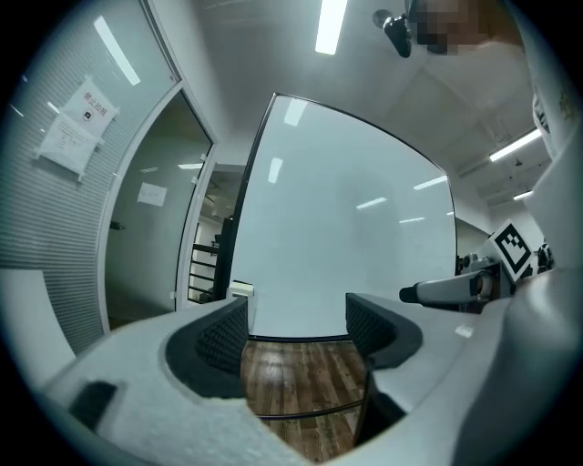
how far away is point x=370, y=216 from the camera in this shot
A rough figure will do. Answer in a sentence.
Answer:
That's 431 mm.
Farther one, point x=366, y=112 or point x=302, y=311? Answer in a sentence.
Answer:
It would be point x=366, y=112.
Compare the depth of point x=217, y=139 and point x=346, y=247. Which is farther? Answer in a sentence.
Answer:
Point x=217, y=139 is the more distant one.
